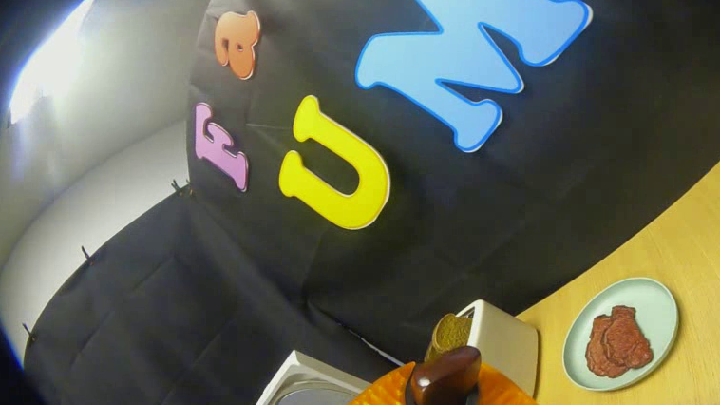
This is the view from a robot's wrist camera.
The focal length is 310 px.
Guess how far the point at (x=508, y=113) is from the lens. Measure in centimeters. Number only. 41.2
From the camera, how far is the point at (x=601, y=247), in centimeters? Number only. 42.2
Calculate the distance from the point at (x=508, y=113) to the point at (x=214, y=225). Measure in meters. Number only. 1.222
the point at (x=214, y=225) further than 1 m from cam Yes
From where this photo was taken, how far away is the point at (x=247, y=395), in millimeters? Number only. 783
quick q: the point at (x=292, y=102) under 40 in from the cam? Yes
